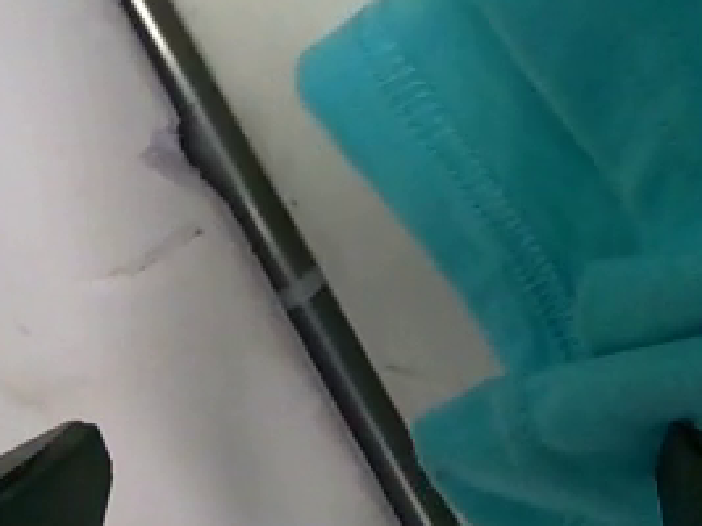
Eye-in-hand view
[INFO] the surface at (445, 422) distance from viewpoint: 15.2 cm
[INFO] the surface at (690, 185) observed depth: 13.0 cm
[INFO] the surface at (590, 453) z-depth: 14.0 cm
